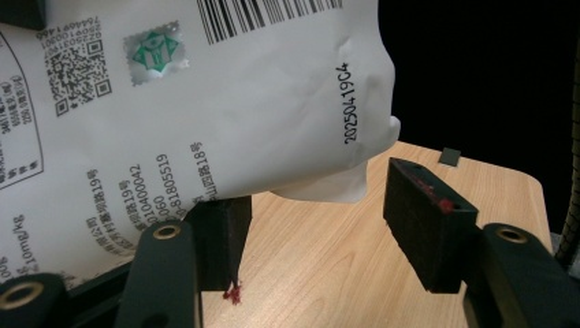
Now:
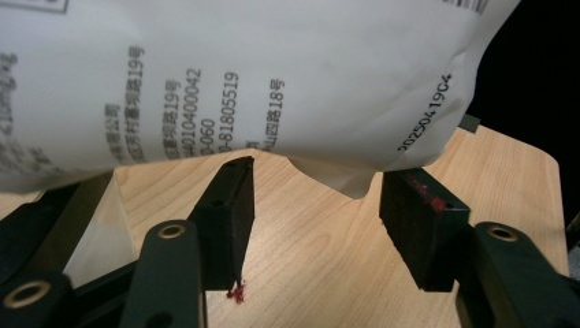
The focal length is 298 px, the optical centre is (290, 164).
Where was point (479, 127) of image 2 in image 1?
[460, 159]
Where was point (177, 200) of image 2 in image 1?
hidden
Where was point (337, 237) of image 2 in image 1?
[331, 298]
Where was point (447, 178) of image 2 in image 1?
hidden
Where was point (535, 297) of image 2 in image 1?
on the gripper
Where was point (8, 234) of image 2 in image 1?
out of view
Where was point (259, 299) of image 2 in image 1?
out of view
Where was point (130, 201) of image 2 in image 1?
hidden
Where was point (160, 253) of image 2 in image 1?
on the gripper
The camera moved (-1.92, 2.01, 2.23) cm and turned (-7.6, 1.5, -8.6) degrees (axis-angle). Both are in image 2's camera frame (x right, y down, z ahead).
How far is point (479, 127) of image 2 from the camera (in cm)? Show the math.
In image 1: (460, 159)
Lens distortion: small
Without the rotation = (460, 159) rotated by (7.6, -1.5, 8.6) degrees = (452, 144)
Disparity in x = 452 - 479 = -27 px
Pixels from centre = 452 - 290 = 162 px
Depth = (focal length * move right - pixels from centre * move ahead) / disparity = (298 * (-1.92) - 162 * 2.23) / (-27) = (-572.16 - 361.26) / (-27) = -933.42 / (-27) = 34.6 cm
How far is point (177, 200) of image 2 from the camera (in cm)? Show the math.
In image 1: hidden, so can't triangulate
Estimated depth ~ 18.6 cm
